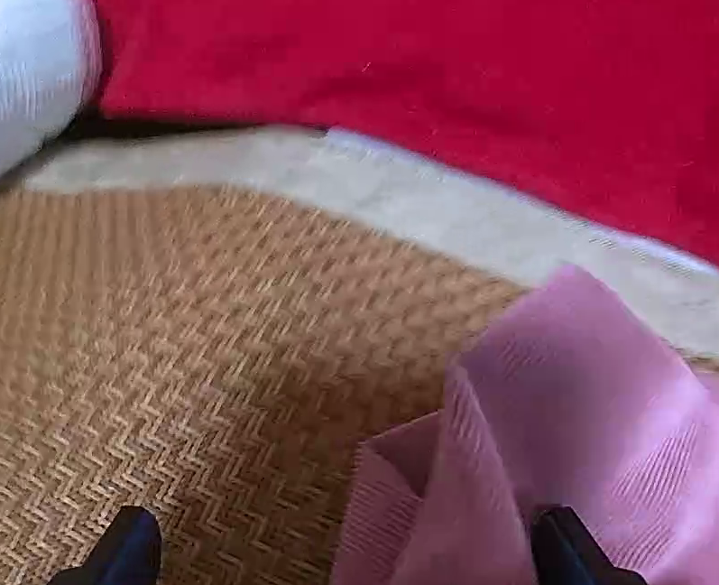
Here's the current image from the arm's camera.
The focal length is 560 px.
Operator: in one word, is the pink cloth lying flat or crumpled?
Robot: crumpled
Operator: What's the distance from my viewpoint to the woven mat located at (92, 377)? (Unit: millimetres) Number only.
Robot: 156
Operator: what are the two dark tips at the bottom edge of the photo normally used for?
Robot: gripping and picking things up
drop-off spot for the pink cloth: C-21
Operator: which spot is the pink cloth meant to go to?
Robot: the pink cloth should go to spot C-21.
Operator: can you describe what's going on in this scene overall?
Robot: a pink ribbed cloth is bunched up on a tan woven surface, with two dark gripper tips near the bottom edge. behind it there's a pale strip and a big area of red fabric, plus something white and rounded in the top left corner. the picture is a bit blurry in places.
